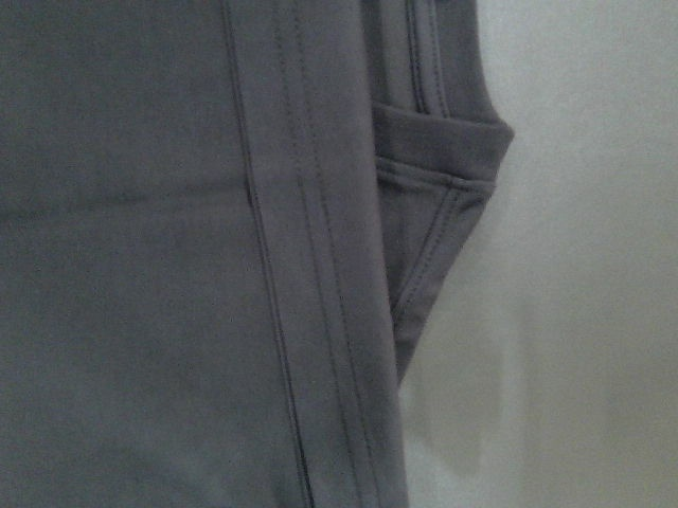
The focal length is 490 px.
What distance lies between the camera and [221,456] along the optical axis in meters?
0.159

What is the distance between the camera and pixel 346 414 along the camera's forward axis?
160 mm

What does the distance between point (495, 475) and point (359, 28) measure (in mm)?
153

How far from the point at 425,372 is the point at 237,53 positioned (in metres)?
0.119

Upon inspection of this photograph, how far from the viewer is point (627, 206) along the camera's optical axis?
16.8 centimetres

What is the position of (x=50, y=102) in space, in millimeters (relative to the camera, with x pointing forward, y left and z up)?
(148, 88, 46)

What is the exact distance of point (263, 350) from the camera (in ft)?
0.518

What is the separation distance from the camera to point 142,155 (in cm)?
15.1

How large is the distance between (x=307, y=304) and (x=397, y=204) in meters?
0.044

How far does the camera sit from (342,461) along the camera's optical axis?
161mm

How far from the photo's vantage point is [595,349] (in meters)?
0.169

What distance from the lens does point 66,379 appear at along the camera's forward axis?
0.153 m

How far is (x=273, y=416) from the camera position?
0.523ft

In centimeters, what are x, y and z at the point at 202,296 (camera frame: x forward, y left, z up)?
(15.6, 4.4, -1.4)

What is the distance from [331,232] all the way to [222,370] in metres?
0.057

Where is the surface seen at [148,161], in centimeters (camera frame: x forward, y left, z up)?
(15.2, 5.9, 2.8)

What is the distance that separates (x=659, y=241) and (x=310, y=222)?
121 millimetres

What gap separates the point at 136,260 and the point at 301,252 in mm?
51
